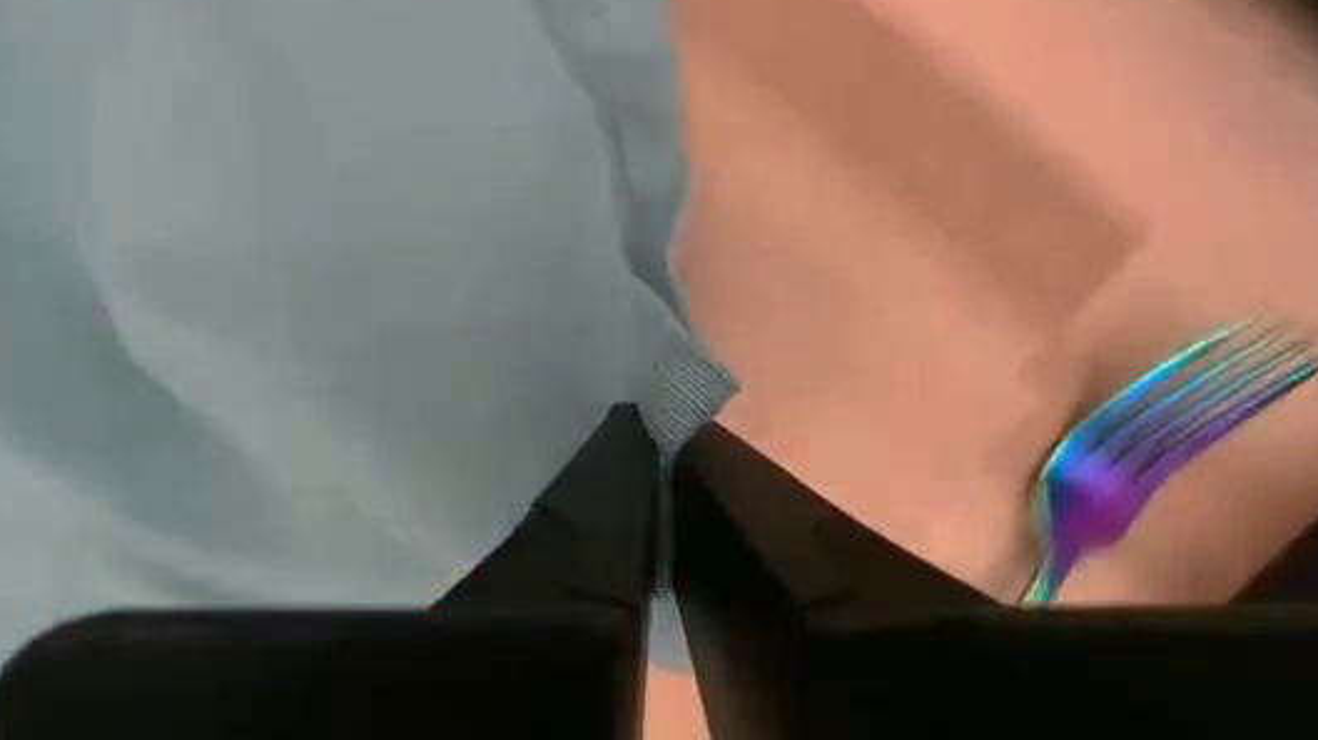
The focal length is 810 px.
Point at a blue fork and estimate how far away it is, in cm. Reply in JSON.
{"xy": [1249, 365], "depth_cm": 18.2}
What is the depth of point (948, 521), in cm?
19.2
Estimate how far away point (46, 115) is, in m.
0.19
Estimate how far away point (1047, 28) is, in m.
0.17
